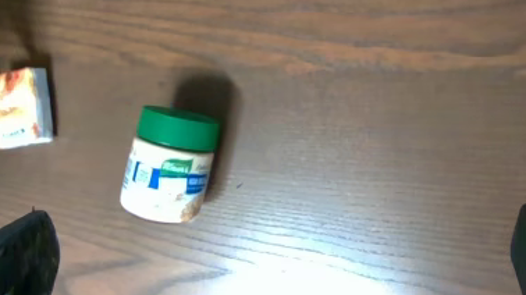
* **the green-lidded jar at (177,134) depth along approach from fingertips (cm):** 23
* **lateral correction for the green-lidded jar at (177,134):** left
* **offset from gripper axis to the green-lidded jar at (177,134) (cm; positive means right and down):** [-8, 11]
